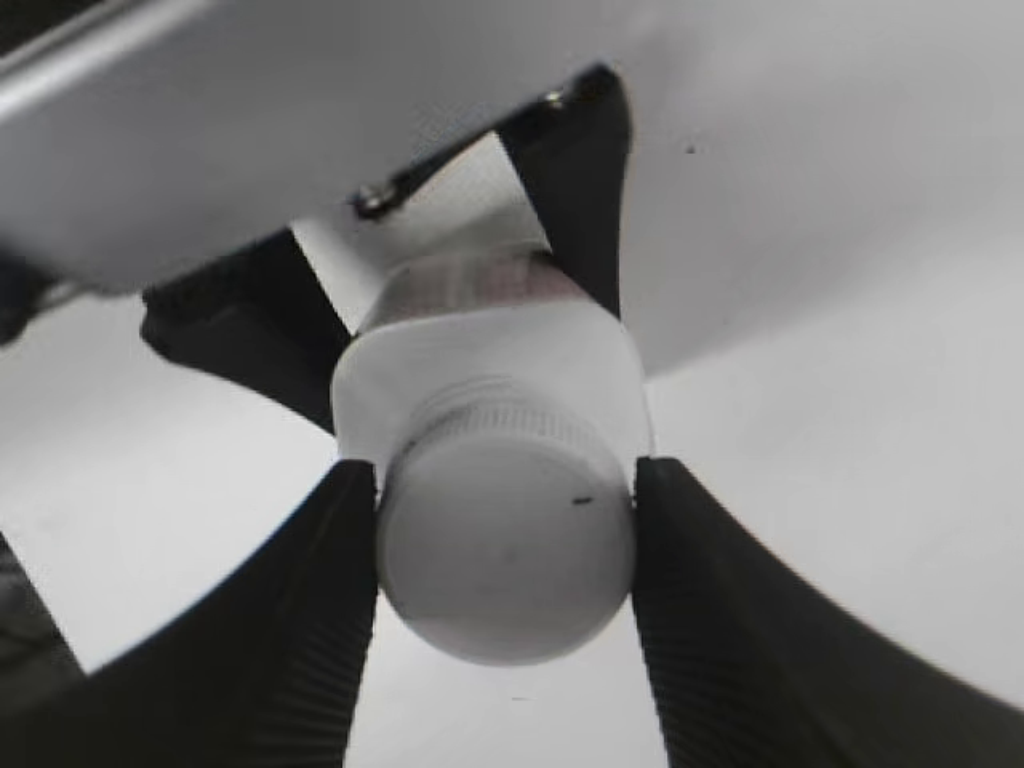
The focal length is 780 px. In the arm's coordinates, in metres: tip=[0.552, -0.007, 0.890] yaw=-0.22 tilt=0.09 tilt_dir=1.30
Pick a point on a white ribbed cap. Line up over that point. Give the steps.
White ribbed cap: pixel (504, 551)
Going straight down, the gripper lands at: (508, 519)
Offset right in the image ≈ -0.001 m
Offset up in the image ≈ 0.003 m
Image right, in the arm's axes = (cos(yaw), sin(yaw)) = (cos(-0.22), sin(-0.22)) = (0.976, -0.218)
Image up, in the arm's axes = (-sin(yaw), cos(yaw)) = (0.218, 0.976)
Move = offset right × image right + offset up × image up = -0.001 × (0.976, -0.218) + 0.003 × (0.218, 0.976) = (0.000, 0.003) m
New position = tip + move = (0.552, -0.007) + (0.000, 0.003) = (0.552, -0.004) m
Length of the move = √(0.000² + 0.003²) = 0.003 m
Lined up to begin with (within 0.02 m)? 0.003 < 0.02, so yes
